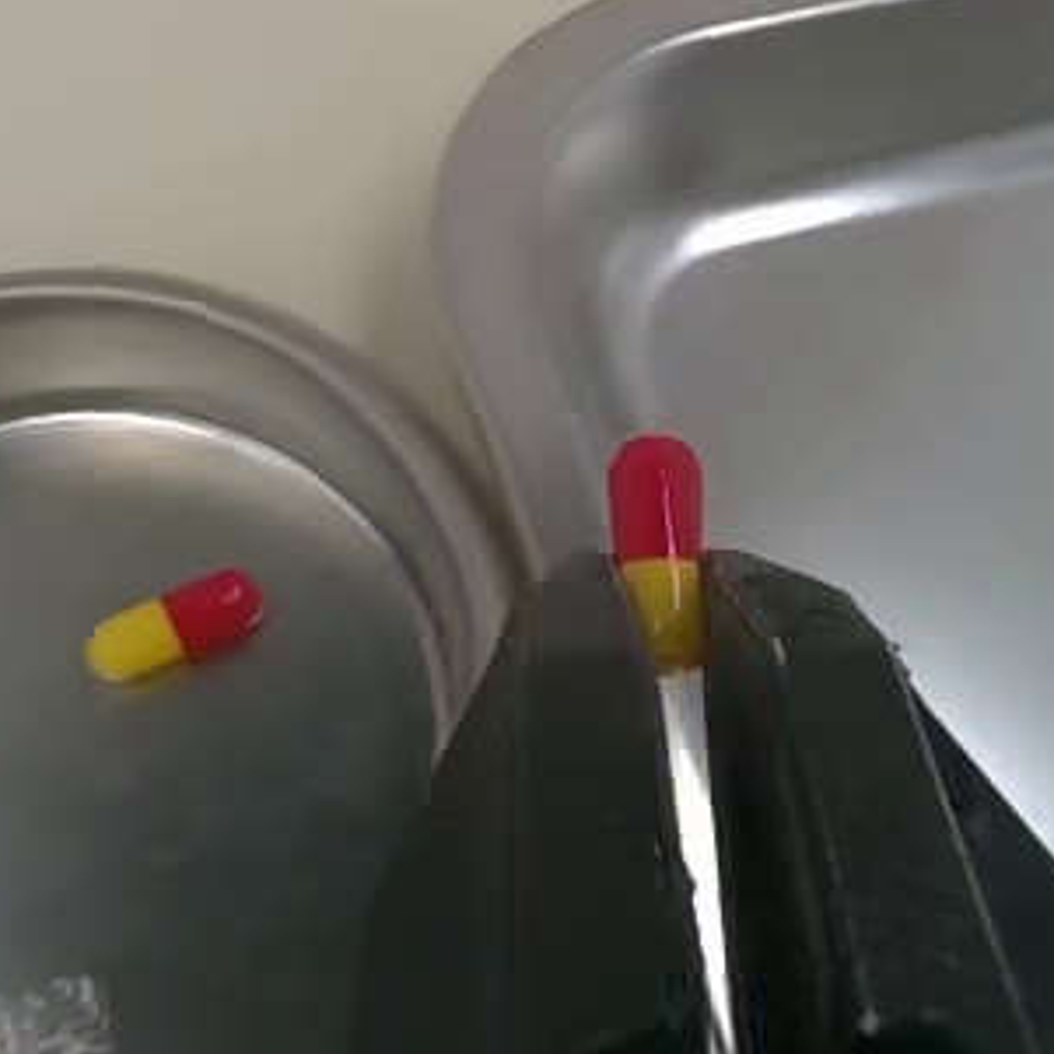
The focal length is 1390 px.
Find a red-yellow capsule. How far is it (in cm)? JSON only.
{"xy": [211, 611], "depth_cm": 16.5}
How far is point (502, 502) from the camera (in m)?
0.154
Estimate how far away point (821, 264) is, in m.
0.199
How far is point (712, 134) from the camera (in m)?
0.191
